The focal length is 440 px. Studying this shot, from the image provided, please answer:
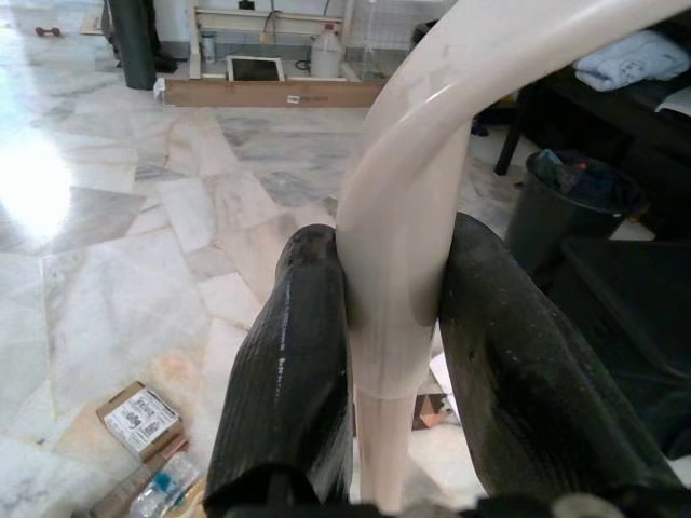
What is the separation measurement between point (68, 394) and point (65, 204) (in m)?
0.638

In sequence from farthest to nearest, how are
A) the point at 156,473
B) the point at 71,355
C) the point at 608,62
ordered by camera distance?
the point at 608,62
the point at 71,355
the point at 156,473

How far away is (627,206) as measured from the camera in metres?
1.070

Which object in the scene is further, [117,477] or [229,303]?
[229,303]

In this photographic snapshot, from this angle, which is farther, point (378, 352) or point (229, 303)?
point (229, 303)

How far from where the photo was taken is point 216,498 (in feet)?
0.247

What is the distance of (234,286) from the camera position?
3.470 ft

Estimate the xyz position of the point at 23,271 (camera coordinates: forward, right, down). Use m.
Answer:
(1.022, -0.755, 0.046)

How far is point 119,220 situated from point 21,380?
50.0 cm

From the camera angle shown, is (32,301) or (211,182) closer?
(32,301)

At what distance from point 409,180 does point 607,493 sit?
0.062 metres

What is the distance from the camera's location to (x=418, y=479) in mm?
764

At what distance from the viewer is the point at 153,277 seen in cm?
105.0

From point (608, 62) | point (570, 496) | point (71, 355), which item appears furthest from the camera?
point (608, 62)

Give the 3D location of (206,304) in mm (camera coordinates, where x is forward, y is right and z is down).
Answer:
(1005, -319, 122)

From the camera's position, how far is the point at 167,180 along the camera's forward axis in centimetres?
137.0

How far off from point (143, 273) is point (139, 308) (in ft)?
0.368

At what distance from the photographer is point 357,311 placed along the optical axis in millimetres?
87

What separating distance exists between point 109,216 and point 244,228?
37.1cm

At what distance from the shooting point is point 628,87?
1157mm

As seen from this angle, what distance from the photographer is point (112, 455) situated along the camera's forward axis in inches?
28.94

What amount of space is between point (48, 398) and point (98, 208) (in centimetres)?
59.6

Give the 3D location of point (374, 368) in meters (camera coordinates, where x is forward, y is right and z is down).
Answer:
(0.100, 0.007, 0.027)
